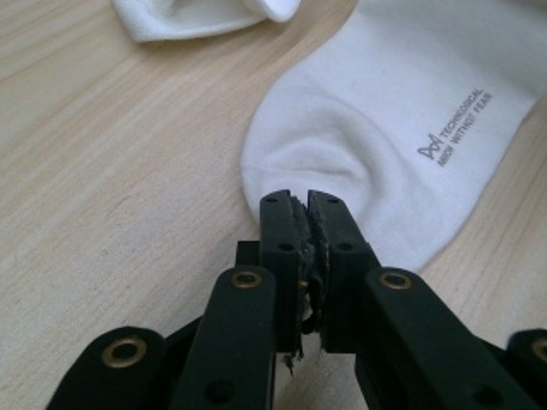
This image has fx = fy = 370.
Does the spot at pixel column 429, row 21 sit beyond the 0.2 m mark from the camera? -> no
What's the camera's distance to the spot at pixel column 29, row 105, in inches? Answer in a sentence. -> The camera sees the spot at pixel column 29, row 105 at a depth of 5.2 in.
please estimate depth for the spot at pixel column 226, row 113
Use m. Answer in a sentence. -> The spot at pixel column 226, row 113 appears at a camera distance of 0.138 m.
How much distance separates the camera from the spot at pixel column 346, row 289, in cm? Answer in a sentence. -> From the viewpoint of this photo, the spot at pixel column 346, row 289 is 7.4 cm away.
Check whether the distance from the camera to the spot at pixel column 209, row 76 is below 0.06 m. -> no
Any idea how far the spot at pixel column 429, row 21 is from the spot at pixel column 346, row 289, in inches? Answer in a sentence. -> A straight line from the spot at pixel column 429, row 21 to the spot at pixel column 346, row 289 would be 5.3 in long.
